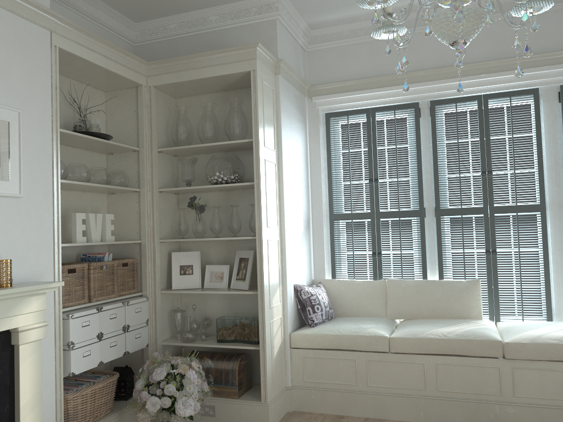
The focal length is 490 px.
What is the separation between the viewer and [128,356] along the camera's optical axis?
388cm

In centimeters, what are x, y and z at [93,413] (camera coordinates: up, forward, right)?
(-134, 322, -124)

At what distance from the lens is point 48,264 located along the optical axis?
2909mm

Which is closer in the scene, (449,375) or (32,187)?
(32,187)

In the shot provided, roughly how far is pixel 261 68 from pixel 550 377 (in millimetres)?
2977

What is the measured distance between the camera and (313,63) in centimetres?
472

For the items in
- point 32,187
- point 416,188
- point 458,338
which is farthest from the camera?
point 416,188

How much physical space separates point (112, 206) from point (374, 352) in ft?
7.79

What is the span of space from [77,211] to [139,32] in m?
1.80

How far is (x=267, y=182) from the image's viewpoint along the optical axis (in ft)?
12.2

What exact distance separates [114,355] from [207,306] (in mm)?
930

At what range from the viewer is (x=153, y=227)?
3.88m

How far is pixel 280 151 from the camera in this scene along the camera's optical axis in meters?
3.95

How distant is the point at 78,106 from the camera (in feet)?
11.8

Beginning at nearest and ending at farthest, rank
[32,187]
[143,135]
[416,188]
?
[32,187] < [143,135] < [416,188]

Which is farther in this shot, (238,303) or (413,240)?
(413,240)

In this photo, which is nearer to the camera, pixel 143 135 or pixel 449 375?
pixel 449 375

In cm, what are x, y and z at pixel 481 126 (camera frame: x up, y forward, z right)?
(72, 417, 171)

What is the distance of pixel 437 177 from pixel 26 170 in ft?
10.5

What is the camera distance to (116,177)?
3.73 metres

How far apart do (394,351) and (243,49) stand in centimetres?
251

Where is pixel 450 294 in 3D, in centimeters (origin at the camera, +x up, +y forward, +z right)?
(-70, 409, 141)

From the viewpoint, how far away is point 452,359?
3.49m
